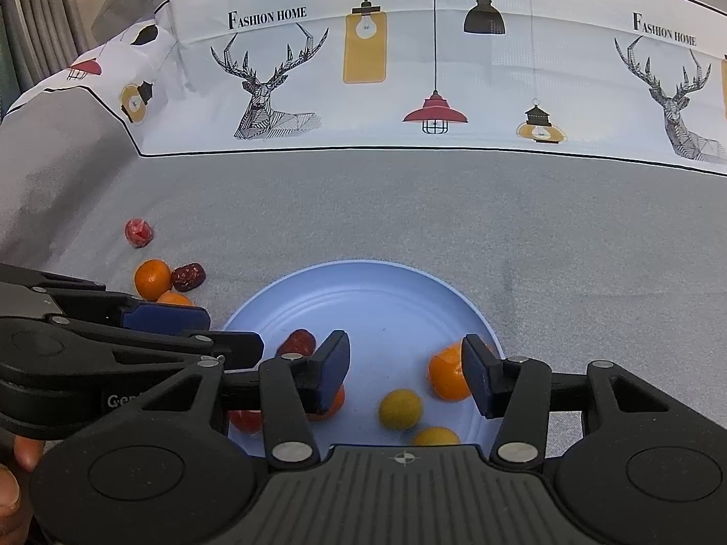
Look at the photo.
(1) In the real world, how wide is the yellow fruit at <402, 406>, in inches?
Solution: 1.0 inches or so.
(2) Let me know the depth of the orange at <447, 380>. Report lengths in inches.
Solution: About 8.7 inches.
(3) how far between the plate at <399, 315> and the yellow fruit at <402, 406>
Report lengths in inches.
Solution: It's about 3.1 inches.
